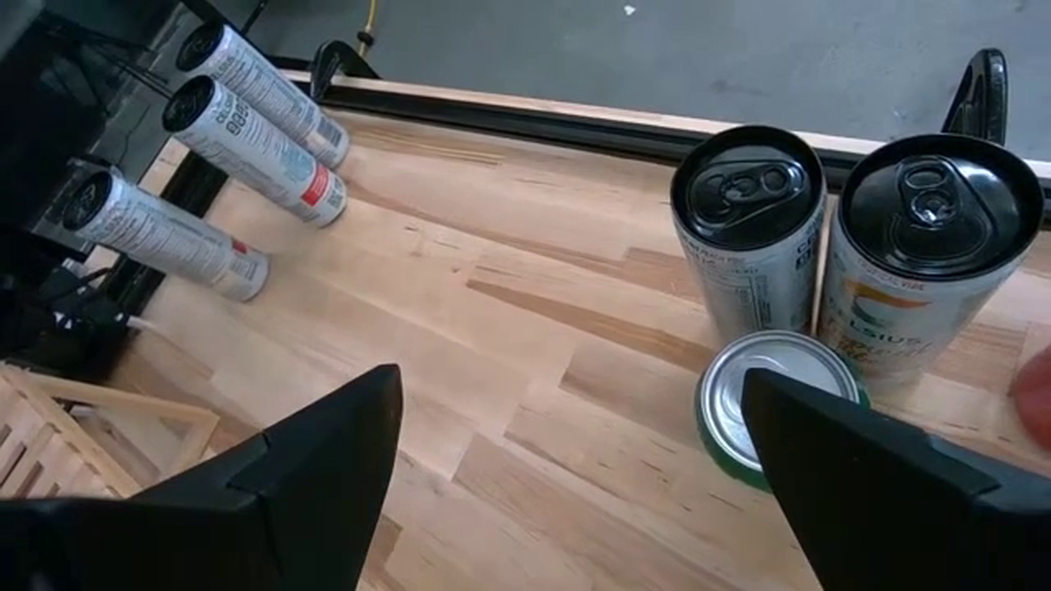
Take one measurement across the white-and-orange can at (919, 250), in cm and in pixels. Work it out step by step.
True size ≈ 6.0 cm
Edge pixels: (846, 184), (981, 307)
Size in the image = √((981 - 846)² + (307 - 184)²) = 183 px
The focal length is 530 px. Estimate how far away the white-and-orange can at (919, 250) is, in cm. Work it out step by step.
Depth = focal length × true size / size in the image = 530 × 6.0 / 183 = 17.4 cm
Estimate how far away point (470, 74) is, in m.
1.893
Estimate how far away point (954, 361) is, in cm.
28.1
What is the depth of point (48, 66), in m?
2.541
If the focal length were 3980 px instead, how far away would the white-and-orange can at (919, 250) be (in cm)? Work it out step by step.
Depth = focal length × true size / size in the image = 3980 × 6.0 / 183 = 130.5 cm
